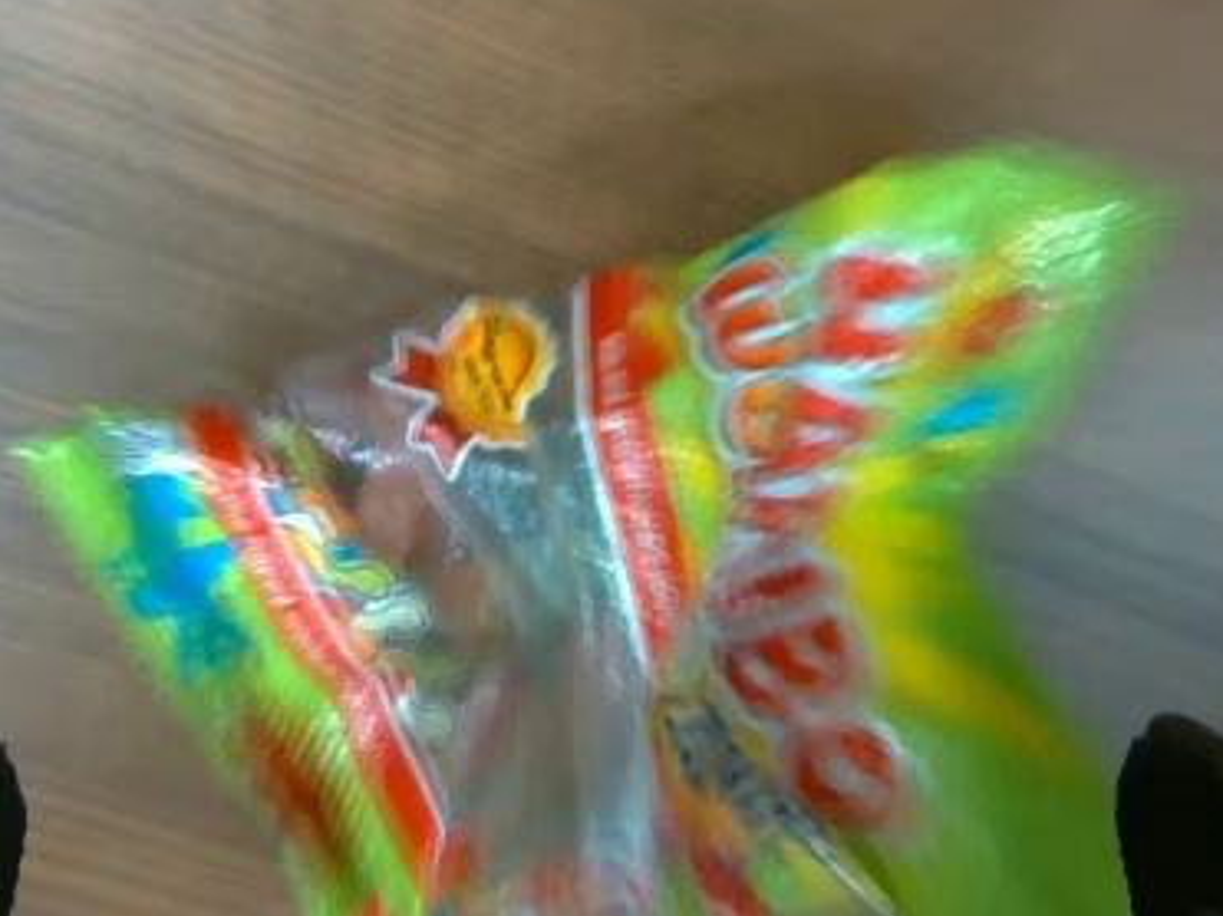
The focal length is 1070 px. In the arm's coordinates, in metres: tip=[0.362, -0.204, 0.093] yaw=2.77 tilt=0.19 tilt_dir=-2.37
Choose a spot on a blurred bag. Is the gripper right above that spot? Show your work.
Blurred bag: pixel (641, 568)
Spot straight below the gripper: (535, 497)
Gap right in the picture ≈ 0.016 m
Gap up in the picture ≈ -0.011 m
Picture right, in the arm's axes = (cos(yaw), sin(yaw)) = (cos(2.77), sin(2.77)) = (-0.932, 0.363)
Picture up, in the arm's axes = (-sin(yaw), cos(yaw)) = (-0.363, -0.932)
Move = gap right × picture right + gap up × picture up = 0.016 × (-0.932, 0.363) + (-0.011) × (-0.363, -0.932) = (-0.011, 0.016) m
Target = tip + move = (0.362, -0.204) + (-0.011, 0.016) = (0.351, -0.188) m
Length of the move = √((-0.011)² + 0.016²) = 0.019 m
Lined up (within 0.02 m)? 0.019 < 0.02, so yes
